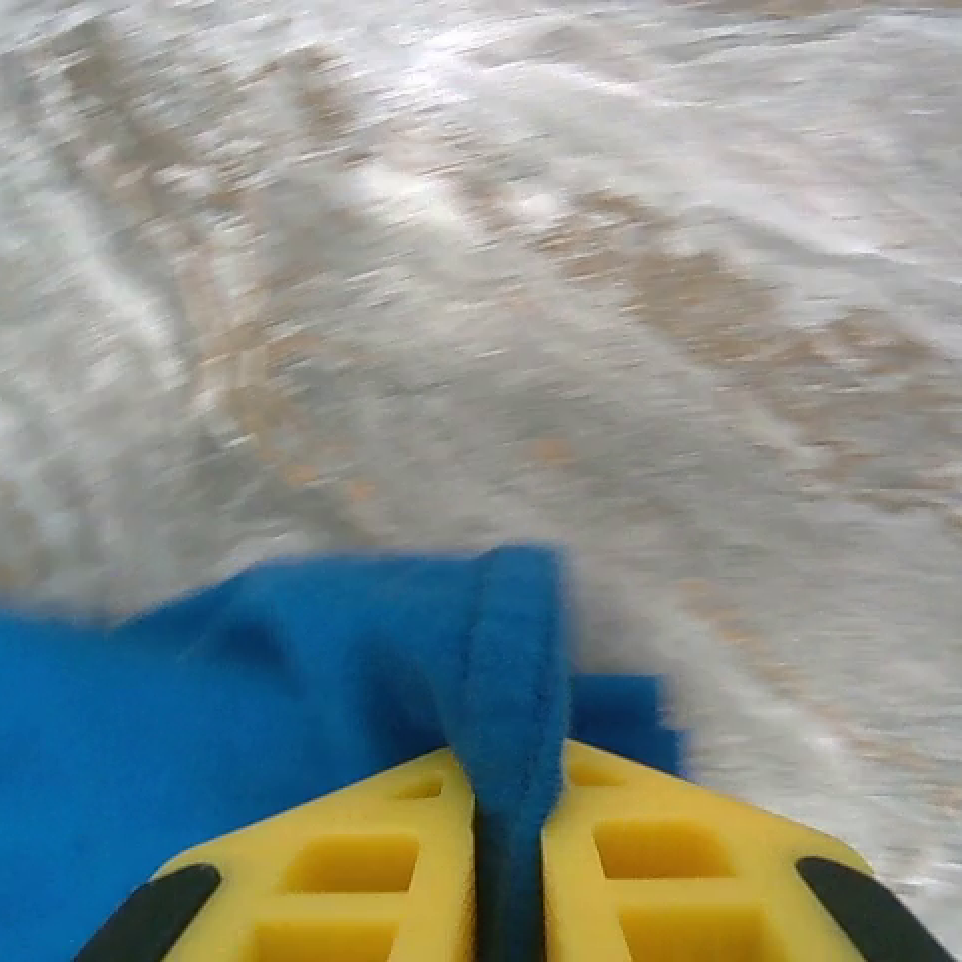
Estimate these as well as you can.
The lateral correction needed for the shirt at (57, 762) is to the left.
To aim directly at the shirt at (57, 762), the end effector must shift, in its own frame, down.
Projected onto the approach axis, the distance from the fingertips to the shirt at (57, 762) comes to 6.2 centimetres.
